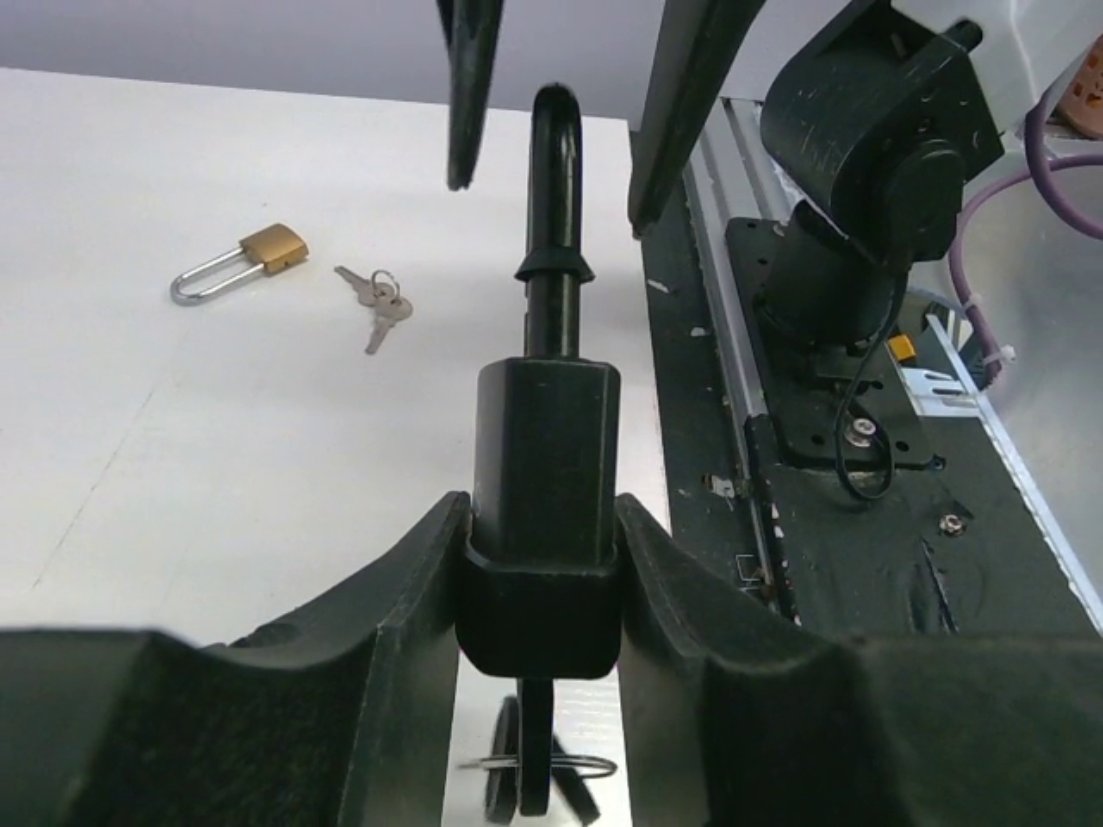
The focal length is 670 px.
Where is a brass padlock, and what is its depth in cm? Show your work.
Position in the image: (273, 248)
Edges: (171, 296), (299, 238)
Size in the image = sqrt((299 - 171)^2 + (296 - 238)^2) = 141 px
Actual size: about 7.4 cm
Depth = focal length * actual size / size in the image = 670 * 7.4 / 141 = 35.2 cm
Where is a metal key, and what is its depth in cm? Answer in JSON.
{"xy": [392, 310], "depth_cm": 35.7}
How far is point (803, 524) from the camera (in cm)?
28.4
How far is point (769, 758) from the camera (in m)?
0.051
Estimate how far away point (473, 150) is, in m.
0.130
